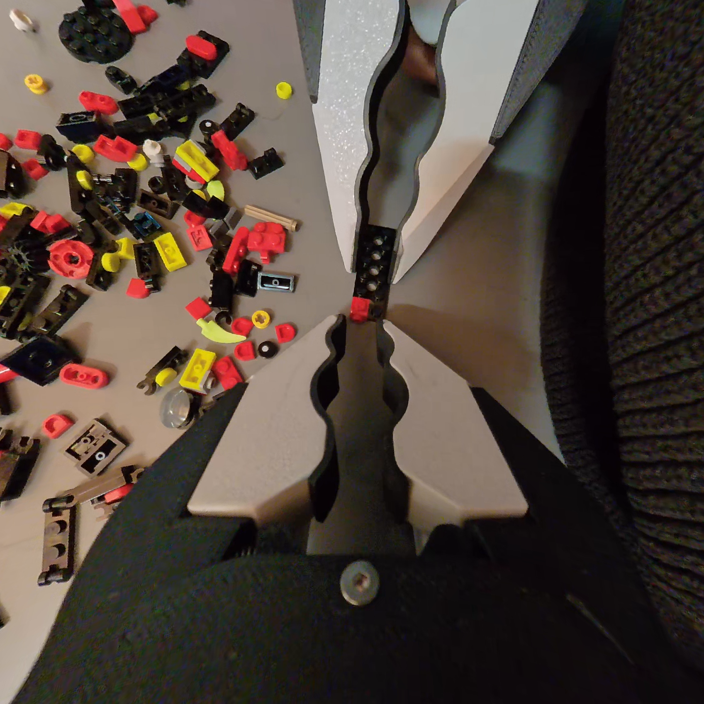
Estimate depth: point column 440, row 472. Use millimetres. Point column 440, row 472 sits about 70 mm away.
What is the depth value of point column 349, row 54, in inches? Roughly 4.5 in from the viewpoint.
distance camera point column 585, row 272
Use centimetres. 14.4 cm.
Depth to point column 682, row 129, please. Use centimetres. About 7.4 cm.
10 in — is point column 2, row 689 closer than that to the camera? Yes.
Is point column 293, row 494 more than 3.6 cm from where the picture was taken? Yes.
